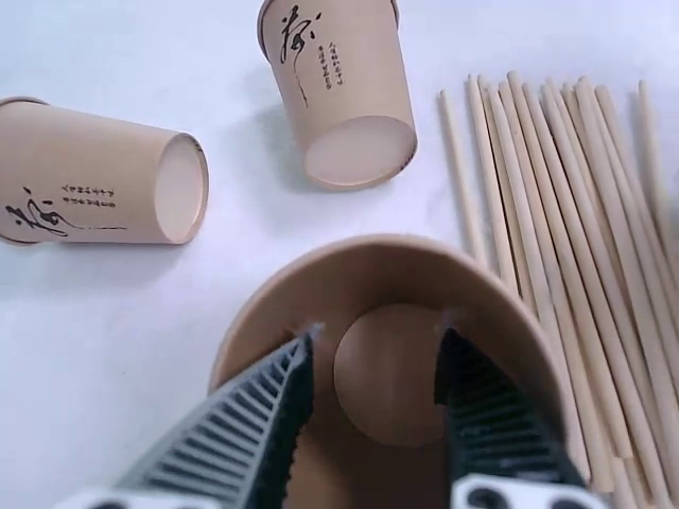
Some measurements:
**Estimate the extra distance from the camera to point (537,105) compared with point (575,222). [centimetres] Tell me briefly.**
Point (537,105) is farther by 4 cm.

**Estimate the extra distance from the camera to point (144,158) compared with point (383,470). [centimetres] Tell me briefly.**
Point (144,158) is farther by 6 cm.

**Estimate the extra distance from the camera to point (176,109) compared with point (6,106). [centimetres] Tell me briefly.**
Point (176,109) is farther by 9 cm.

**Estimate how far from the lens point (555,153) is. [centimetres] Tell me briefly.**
About 22 cm.

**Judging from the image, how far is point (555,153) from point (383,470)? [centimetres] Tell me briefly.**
About 16 cm.

